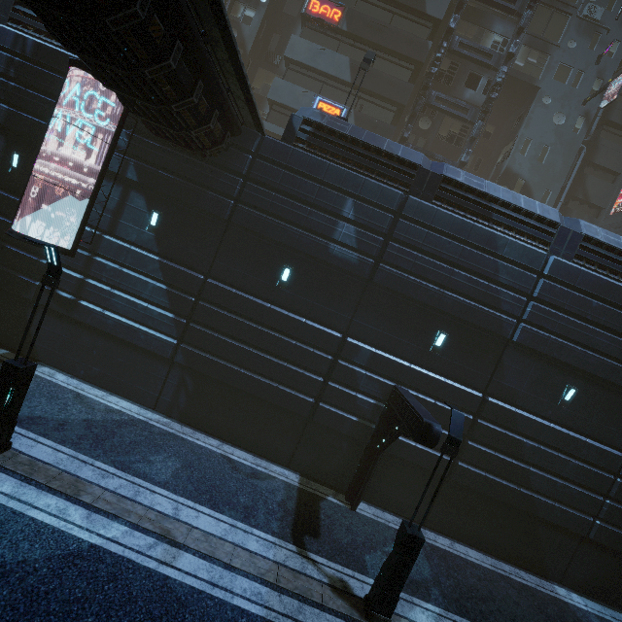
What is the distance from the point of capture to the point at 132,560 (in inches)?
271

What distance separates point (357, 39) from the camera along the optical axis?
21250mm

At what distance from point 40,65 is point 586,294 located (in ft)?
76.3

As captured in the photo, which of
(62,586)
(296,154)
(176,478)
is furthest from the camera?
(296,154)

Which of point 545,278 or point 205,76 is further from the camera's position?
point 545,278

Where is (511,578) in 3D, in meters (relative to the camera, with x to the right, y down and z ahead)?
(7.59, 10.12, 11.76)

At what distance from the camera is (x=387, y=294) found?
40.5ft

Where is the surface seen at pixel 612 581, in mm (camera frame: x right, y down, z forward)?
(12212, 10954, 12586)

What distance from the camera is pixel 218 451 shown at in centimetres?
1195

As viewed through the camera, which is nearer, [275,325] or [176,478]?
[176,478]

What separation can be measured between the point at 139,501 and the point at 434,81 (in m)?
30.9

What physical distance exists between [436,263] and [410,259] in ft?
3.35

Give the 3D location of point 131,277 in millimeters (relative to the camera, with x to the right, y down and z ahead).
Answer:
(-7135, -1334, 12375)

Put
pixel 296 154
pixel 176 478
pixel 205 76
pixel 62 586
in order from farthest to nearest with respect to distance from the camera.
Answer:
pixel 296 154, pixel 176 478, pixel 205 76, pixel 62 586

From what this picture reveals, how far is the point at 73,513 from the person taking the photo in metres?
7.34

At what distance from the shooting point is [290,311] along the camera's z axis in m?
12.7

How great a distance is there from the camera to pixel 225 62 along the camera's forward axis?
8930 mm

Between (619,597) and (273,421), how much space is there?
1572cm

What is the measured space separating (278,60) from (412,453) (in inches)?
1104

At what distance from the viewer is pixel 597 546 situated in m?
12.5

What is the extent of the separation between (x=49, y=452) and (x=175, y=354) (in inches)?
194

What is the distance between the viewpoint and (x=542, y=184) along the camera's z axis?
23953mm

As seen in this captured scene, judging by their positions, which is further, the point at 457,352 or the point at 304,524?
the point at 457,352
